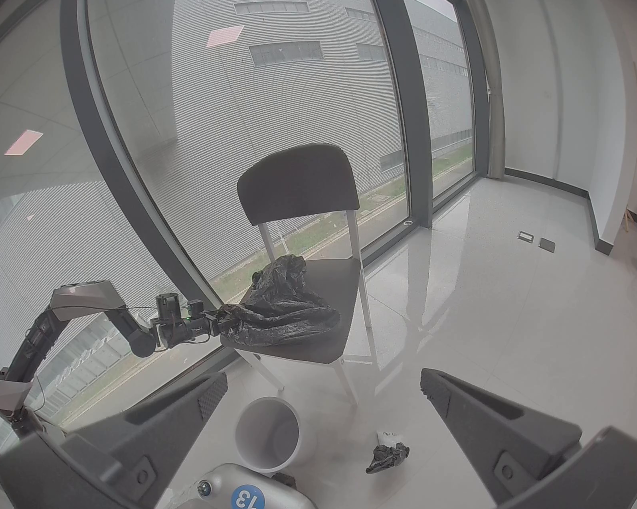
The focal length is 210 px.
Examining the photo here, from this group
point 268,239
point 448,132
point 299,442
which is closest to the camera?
point 299,442

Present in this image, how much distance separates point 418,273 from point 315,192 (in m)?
0.857

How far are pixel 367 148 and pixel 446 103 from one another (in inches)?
43.32

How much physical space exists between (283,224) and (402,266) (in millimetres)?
755

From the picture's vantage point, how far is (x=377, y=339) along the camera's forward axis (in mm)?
869

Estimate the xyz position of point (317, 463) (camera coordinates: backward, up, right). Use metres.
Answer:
(-0.505, -0.717, -0.008)

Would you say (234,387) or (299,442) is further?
(234,387)

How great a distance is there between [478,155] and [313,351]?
109.88 inches

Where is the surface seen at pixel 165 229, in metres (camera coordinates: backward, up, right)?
(-0.638, 0.098, -0.546)

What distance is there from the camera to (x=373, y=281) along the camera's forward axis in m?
1.188

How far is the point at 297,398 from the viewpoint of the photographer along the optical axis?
0.733m

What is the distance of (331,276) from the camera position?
0.628 metres

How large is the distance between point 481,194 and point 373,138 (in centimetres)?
147.9

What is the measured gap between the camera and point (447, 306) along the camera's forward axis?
0.895 m

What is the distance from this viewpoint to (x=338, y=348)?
0.426 metres

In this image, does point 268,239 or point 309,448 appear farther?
point 268,239

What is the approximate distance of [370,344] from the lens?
858mm

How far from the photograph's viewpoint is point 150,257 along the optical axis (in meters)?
0.677

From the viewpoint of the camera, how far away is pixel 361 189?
3.908ft

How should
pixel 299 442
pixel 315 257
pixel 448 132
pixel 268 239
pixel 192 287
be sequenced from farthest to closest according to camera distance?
pixel 448 132, pixel 315 257, pixel 268 239, pixel 192 287, pixel 299 442

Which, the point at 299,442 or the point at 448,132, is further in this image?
the point at 448,132

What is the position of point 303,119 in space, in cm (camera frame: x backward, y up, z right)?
(-85.5, 61.5, -6.7)

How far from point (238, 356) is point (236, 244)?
587mm
